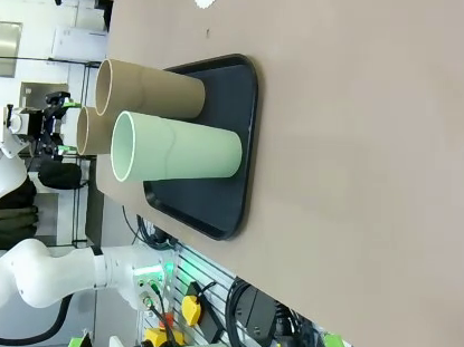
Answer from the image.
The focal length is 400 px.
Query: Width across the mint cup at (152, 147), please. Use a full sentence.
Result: To grasp the mint cup at (152, 147), the gripper must open about 7.1 centimeters.
